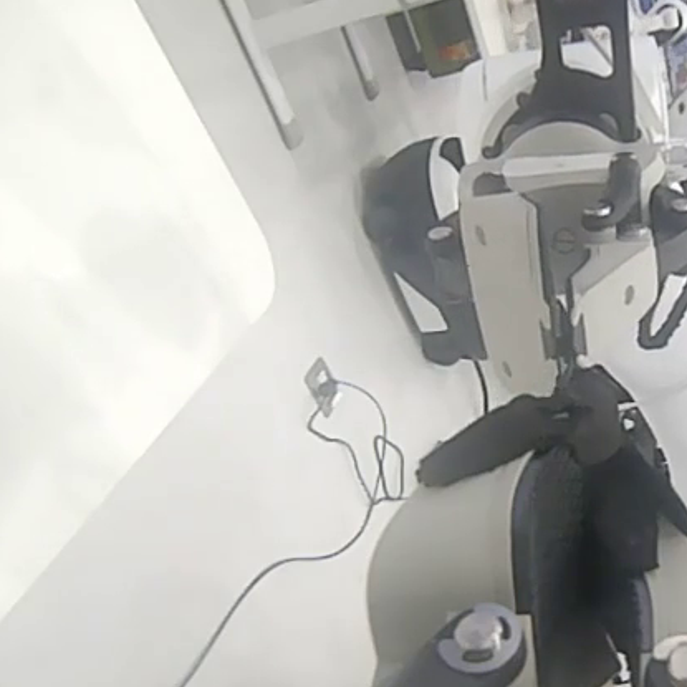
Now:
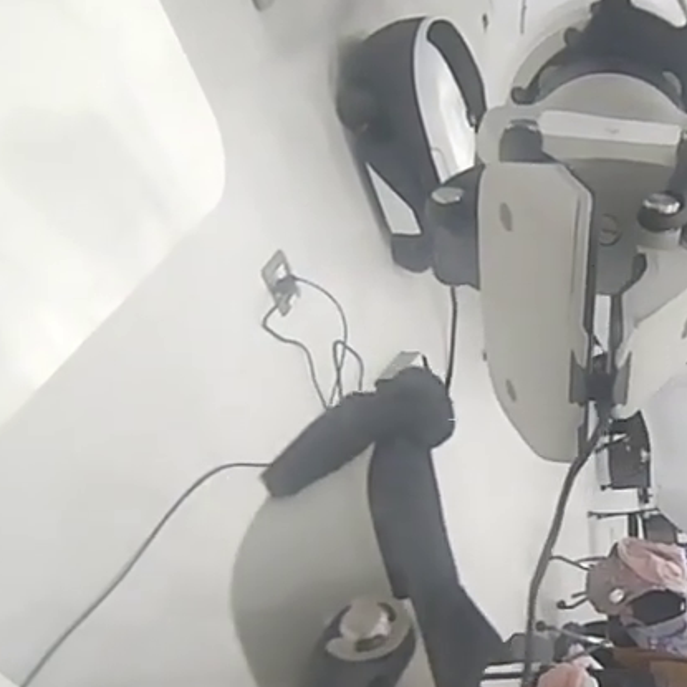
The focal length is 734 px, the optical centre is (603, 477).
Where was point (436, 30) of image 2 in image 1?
[446, 147]
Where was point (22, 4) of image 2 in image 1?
[106, 154]
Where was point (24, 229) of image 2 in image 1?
[113, 332]
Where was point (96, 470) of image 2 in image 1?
[166, 572]
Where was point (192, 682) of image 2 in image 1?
out of view
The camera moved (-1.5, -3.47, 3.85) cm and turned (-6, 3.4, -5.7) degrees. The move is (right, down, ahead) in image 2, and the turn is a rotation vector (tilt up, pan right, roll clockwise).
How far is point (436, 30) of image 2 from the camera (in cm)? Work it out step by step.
Same point in image 1: (446, 147)
Lens distortion: small
Without the rotation = (446, 147) rotated by (6, -3.4, 5.7) degrees = (430, 27)
Disparity in x = 430 - 436 = -6 px, too small to triangulate
Depth ≈ 213.8 cm
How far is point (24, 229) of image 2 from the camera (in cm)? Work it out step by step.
Same point in image 1: (113, 332)
Lens distortion: small
Without the rotation = (113, 332) rotated by (6, -3.4, 5.7) degrees = (53, 187)
Disparity in y = 187 - 229 = -42 px
Pixels from centre = 187 - 477 = -290 px
Depth = (focal length × move down - pixels from centre × move ahead) / disparity = (734 × (-3.47) - (-290) × 3.85) / (-42) = (-2546.98 - (-1116.5)) / (-42) = -1430.48 / (-42) = 34.1 cm
